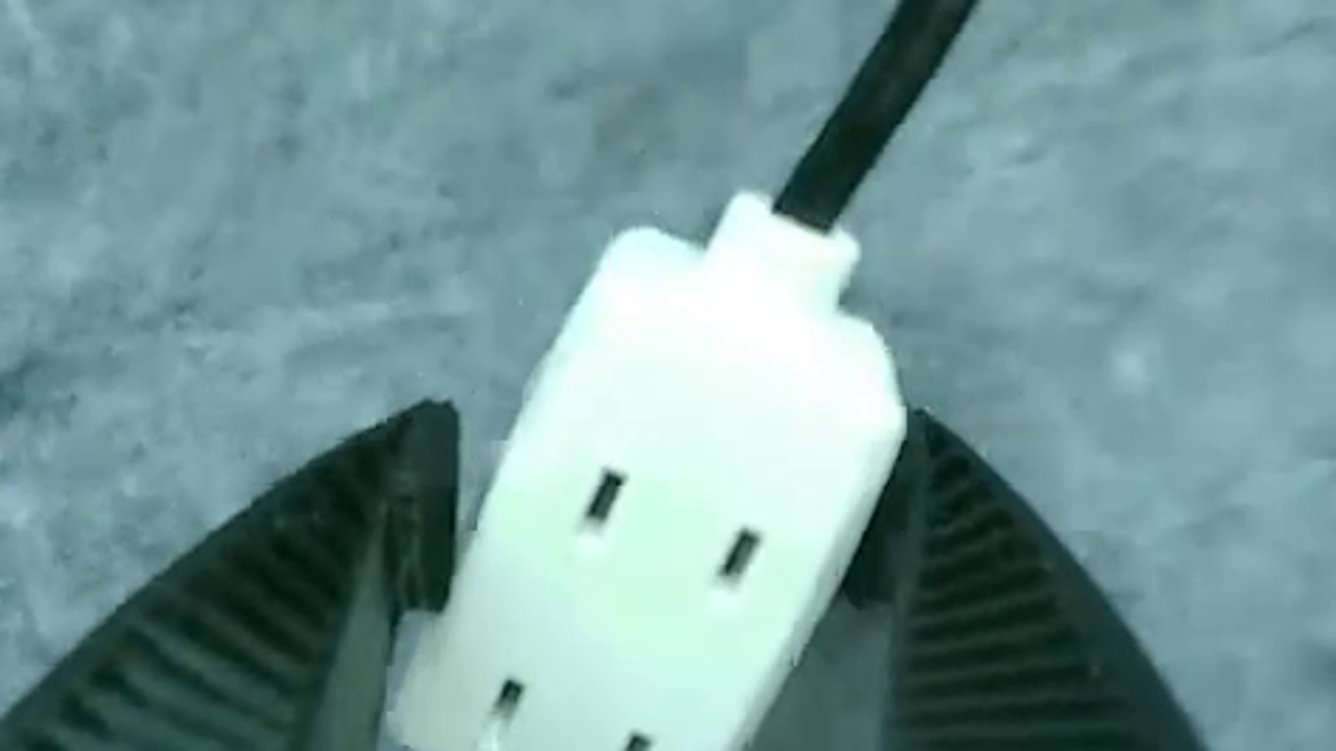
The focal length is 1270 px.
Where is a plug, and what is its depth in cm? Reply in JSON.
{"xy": [701, 453], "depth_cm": 10.6}
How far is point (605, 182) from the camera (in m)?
0.13
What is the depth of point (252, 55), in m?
0.14
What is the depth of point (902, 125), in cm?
12.4
